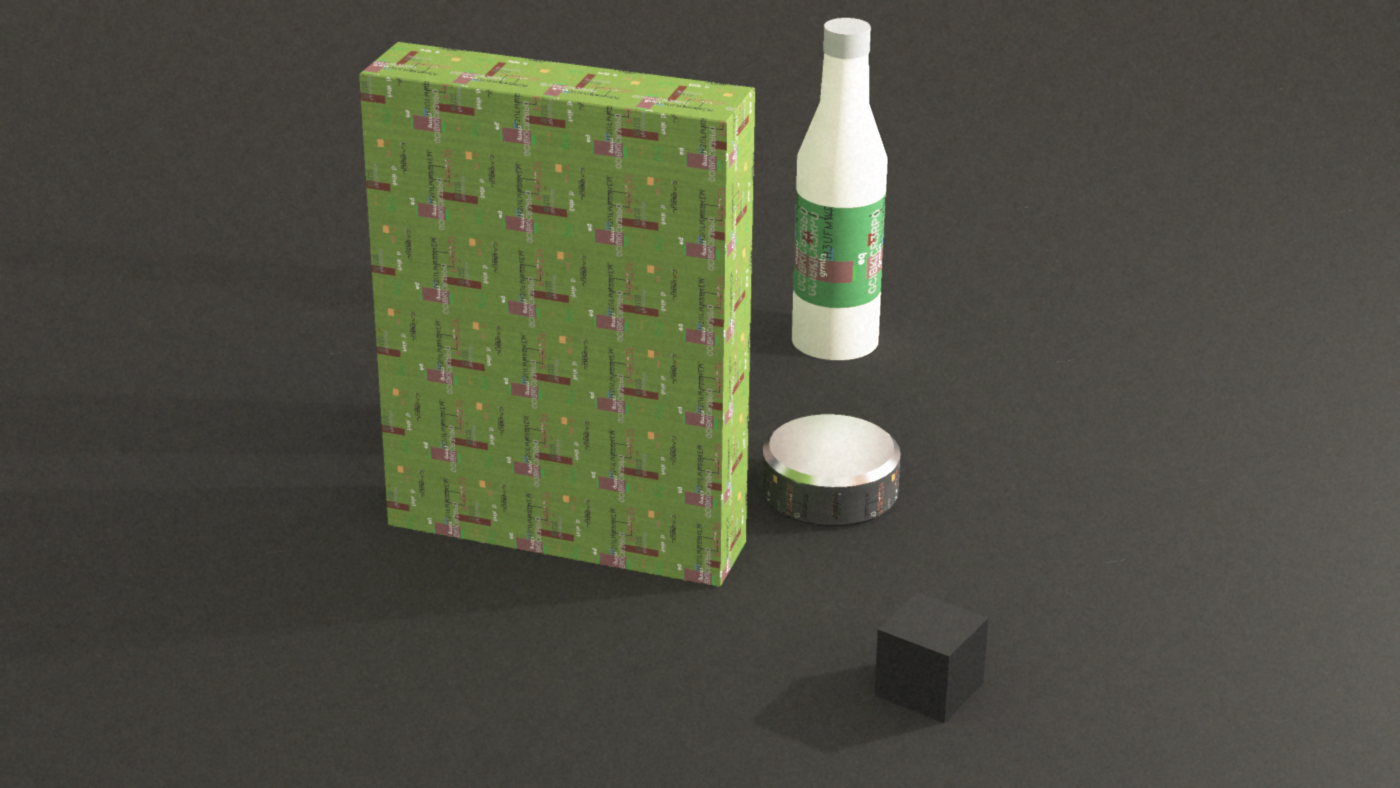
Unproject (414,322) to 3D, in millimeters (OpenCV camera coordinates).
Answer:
(-165, -41, 1404)

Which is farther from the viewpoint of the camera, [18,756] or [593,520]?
[593,520]

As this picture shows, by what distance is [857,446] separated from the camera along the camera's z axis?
1.499 meters

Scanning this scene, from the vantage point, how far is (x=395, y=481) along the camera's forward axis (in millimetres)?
1463

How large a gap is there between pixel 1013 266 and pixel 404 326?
56.6cm

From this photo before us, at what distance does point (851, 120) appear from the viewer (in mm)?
1598

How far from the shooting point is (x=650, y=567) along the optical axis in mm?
1433

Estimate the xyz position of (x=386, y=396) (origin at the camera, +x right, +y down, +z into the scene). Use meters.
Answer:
(-0.185, 0.001, 1.435)

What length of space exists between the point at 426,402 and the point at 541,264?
4.98 inches

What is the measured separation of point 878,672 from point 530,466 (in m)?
0.247

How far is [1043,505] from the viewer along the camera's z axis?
150.7cm

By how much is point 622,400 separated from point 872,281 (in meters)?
0.323

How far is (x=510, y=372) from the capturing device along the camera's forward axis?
55.08 inches

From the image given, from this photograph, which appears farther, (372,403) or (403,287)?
(372,403)

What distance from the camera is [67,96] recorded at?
81.58 inches

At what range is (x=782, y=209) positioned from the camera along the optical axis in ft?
6.182
